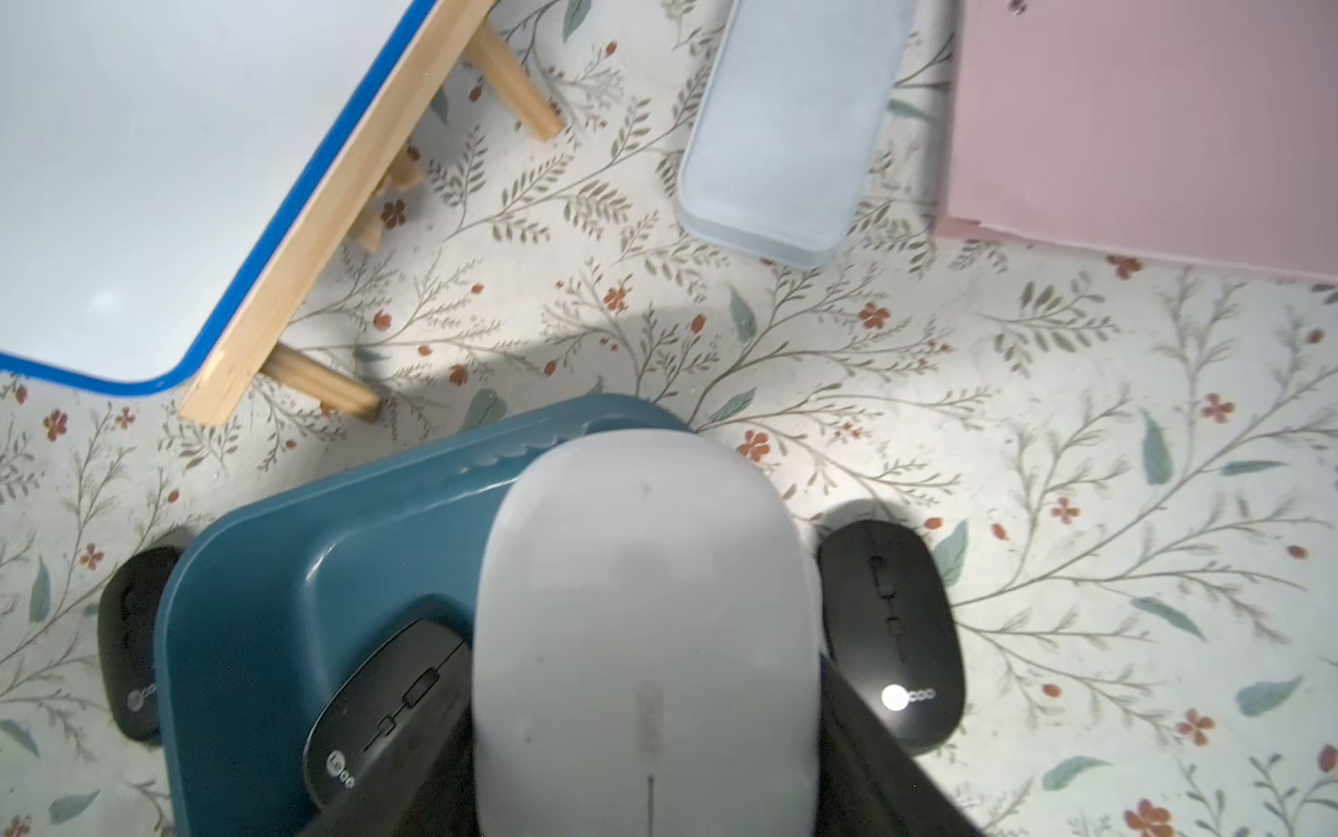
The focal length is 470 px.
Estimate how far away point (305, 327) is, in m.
0.282
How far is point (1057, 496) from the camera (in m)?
0.234
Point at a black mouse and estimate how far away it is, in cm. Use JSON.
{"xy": [889, 626], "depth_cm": 20.8}
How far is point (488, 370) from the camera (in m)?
0.269
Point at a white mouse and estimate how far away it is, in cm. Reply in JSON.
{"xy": [638, 608], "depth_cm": 7.4}
